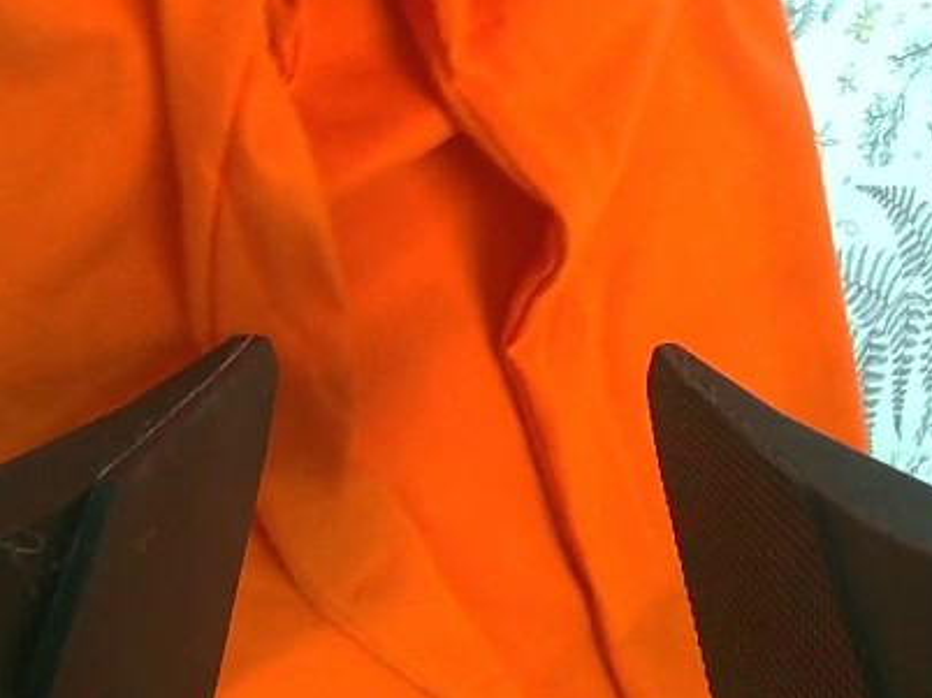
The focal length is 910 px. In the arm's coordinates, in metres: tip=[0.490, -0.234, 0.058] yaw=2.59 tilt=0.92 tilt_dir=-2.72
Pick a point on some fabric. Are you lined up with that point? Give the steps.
Fabric: at (337, 22)
Where the gripper would land, going straight down: (354, 321)
Offset right in the picture ≈ -0.001 m
Offset up in the picture ≈ 0.056 m
Picture right, in the arm's axes = (cos(yaw), sin(yaw)) = (cos(2.59), sin(2.59)) = (-0.852, 0.524)
Picture up, in the arm's axes = (-sin(yaw), cos(yaw)) = (-0.524, -0.852)
Move = offset right × picture right + offset up × picture up = -0.001 × (-0.852, 0.524) + 0.056 × (-0.524, -0.852) = (-0.028, -0.048) m
New position = tip + move = (0.490, -0.234) + (-0.028, -0.048) = (0.462, -0.282) m
Length of the move = √((-0.028)² + (-0.048)²) = 0.056 m
Lined up (within 0.02 m)? 0.056 ≥ 0.02, so no
